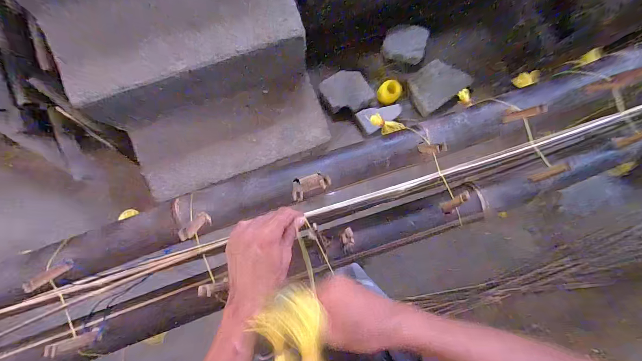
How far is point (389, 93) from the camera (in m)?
1.297
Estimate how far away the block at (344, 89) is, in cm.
133.8
